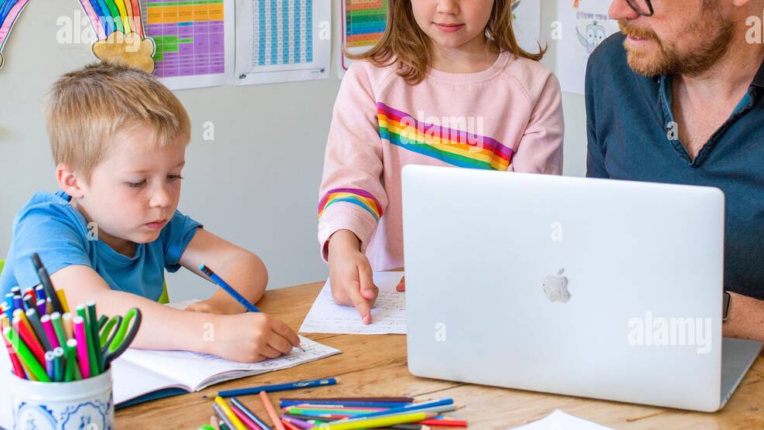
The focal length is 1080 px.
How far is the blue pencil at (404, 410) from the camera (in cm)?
119.4
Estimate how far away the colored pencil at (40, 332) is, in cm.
105.6
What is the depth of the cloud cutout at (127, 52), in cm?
264.6
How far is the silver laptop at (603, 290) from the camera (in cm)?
118.8
